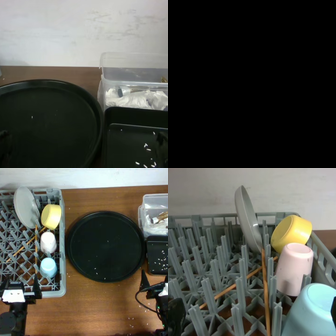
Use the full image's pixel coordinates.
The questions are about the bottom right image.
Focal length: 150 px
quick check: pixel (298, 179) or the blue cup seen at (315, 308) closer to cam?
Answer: blue cup seen at (315, 308)
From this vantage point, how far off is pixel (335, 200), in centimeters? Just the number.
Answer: 55.3
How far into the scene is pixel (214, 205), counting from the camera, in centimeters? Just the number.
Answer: 58.1
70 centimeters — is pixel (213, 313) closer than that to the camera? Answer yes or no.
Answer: Yes.
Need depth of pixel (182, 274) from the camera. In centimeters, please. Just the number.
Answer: 36.7
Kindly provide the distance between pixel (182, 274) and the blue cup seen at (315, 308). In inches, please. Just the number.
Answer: 12.3
